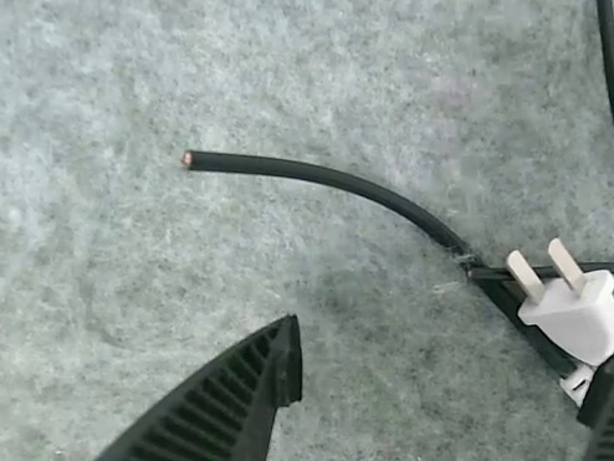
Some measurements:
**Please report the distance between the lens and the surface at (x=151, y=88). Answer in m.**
Approximately 0.153m.

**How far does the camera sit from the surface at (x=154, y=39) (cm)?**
Close to 15.4cm.

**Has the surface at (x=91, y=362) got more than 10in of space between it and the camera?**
no

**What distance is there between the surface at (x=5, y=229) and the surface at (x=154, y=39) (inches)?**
2.4in

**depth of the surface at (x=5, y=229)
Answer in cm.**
Approximately 14.6cm.

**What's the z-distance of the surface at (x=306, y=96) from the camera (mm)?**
Somewhere near 157mm.

